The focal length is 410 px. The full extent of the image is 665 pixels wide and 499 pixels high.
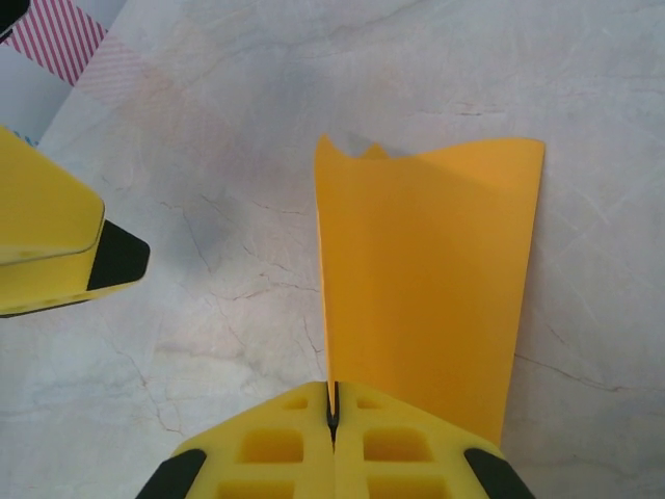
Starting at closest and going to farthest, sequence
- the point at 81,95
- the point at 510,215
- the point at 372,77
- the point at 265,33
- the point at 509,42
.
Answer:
1. the point at 510,215
2. the point at 509,42
3. the point at 372,77
4. the point at 265,33
5. the point at 81,95

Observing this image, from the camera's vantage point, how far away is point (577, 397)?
0.106m

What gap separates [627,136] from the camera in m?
0.121

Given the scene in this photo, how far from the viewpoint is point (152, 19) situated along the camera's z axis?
1.354ft

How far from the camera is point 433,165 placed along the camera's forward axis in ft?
0.492

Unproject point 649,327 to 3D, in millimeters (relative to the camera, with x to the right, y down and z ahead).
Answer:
(81, 19, 102)

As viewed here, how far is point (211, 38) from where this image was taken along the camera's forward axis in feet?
1.028

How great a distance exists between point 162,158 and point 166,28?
0.172 meters

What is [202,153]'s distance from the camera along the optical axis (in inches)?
10.20

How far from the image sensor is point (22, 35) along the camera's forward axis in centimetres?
48.1

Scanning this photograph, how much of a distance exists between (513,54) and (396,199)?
0.071m

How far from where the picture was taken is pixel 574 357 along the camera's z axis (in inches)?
4.30

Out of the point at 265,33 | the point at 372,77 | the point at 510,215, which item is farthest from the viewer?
the point at 265,33

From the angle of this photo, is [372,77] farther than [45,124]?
No

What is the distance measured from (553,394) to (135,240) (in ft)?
0.512

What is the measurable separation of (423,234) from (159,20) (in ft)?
1.292

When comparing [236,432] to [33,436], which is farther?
[33,436]

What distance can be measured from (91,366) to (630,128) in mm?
285

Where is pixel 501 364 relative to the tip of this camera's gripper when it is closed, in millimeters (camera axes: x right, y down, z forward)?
(49, -2, 24)

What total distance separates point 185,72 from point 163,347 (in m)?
0.220

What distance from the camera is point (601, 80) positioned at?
0.429 ft

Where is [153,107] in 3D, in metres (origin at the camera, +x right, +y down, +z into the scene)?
(-0.142, -0.117, 0.330)

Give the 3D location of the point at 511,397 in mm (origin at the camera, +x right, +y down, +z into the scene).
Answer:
(52, 41, 114)

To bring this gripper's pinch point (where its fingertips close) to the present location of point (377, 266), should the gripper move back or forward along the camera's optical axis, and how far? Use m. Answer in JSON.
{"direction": "forward", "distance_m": 0.050}

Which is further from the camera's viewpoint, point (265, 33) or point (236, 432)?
point (265, 33)

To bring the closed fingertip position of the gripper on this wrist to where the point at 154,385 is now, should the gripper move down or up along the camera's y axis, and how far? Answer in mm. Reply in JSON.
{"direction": "down", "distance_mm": 33}

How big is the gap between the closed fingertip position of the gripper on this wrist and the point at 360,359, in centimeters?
3.4
